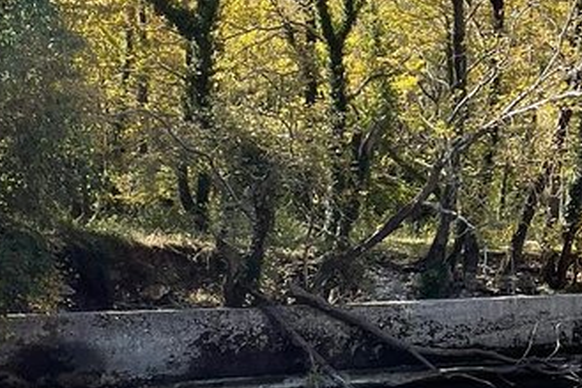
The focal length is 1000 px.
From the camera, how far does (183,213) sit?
18.8 m

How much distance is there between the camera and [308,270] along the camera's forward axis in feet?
64.1

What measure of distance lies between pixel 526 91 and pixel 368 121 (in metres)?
3.66

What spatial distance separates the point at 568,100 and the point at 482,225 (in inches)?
142

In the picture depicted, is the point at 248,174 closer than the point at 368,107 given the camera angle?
Yes

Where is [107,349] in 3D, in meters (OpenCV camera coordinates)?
(-3.13, 2.65, 16.86)

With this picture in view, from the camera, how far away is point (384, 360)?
62.5 feet

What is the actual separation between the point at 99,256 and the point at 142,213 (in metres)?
1.28

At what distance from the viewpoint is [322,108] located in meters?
19.1

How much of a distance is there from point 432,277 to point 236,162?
6.28 m

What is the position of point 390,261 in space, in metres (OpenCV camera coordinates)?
(2.54, 1.73, 25.97)

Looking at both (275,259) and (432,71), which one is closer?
(275,259)

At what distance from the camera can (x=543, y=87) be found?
18.9 m

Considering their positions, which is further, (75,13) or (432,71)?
(432,71)

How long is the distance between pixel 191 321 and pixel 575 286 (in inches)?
446

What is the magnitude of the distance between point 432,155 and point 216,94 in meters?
4.34

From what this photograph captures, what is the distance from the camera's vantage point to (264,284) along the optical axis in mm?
19025

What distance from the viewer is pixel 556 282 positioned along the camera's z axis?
2441 centimetres

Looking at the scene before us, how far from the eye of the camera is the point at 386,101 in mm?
20986

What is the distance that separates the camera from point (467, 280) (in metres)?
22.9

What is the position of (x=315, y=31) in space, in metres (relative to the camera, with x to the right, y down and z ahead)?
(0.58, -3.85, 23.74)
